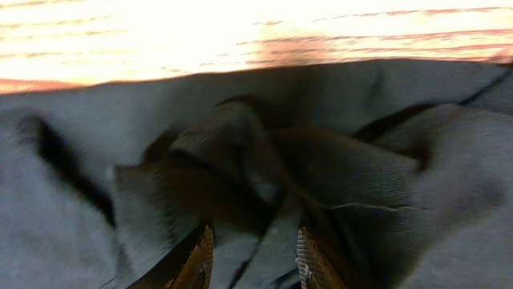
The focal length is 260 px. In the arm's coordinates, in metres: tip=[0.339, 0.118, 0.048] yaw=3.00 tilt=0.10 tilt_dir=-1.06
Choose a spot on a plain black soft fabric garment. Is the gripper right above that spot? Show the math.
Plain black soft fabric garment: pixel (337, 160)
Where the gripper would land: (258, 194)
Offset right in the image ≈ 0.037 m
Offset up in the image ≈ 0.015 m
Image right, in the arm's axes = (cos(yaw), sin(yaw)) = (cos(3.00), sin(3.00)) = (-0.990, 0.141)
Image up, in the arm's axes = (-sin(yaw), cos(yaw)) = (-0.141, -0.990)
Move = offset right × image right + offset up × image up = 0.037 × (-0.990, 0.141) + 0.015 × (-0.141, -0.990) = (-0.039, -0.010) m
Target = tip + move = (0.339, 0.118) + (-0.039, -0.010) = (0.300, 0.108) m
Distance to move = √((-0.039)² + (-0.010)²) = 0.040 m
Lined up (within 0.02 m)? 0.040 ≥ 0.02, so no
